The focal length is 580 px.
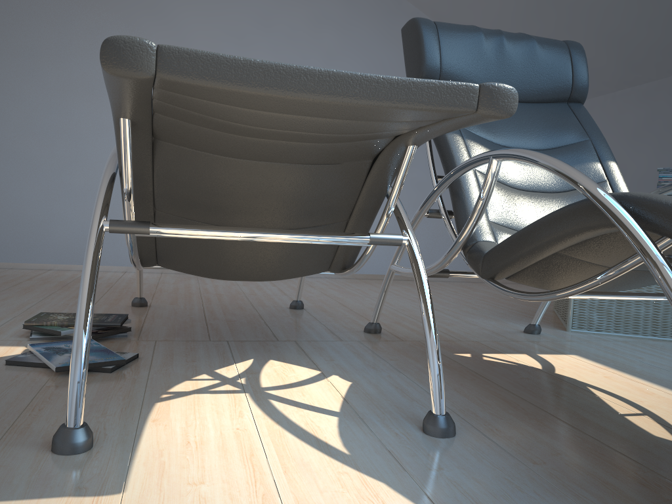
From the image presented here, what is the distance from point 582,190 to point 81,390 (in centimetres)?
106

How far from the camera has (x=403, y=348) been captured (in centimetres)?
216

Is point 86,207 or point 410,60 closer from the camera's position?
point 410,60

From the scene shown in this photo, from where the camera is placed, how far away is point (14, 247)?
4.02 meters

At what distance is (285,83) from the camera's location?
83 centimetres

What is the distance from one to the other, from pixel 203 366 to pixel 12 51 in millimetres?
3292

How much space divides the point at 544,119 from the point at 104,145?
3.10 meters

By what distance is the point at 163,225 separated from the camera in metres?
1.35

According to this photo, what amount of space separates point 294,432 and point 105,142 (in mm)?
3453

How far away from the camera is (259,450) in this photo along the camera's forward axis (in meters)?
1.15

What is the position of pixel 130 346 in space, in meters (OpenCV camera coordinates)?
(-0.69, 0.32, 1.96)

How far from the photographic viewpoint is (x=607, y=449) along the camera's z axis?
126 cm

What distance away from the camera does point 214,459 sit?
3.60 feet

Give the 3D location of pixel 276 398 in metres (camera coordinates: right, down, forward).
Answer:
(-0.15, 0.37, 1.48)

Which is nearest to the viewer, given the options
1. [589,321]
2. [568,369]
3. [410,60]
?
[568,369]

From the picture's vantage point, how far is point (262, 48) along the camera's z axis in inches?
171

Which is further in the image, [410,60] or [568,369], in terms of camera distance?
[410,60]

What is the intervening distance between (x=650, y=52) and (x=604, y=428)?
310 cm

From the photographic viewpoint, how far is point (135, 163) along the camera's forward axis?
4.63 ft

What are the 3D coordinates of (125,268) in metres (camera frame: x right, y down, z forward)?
(-1.52, 0.12, 4.21)

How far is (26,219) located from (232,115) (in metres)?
3.61

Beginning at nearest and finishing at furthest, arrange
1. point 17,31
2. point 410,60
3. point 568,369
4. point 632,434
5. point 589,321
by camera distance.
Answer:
point 632,434 → point 568,369 → point 410,60 → point 589,321 → point 17,31

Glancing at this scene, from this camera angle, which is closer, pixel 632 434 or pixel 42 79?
pixel 632 434
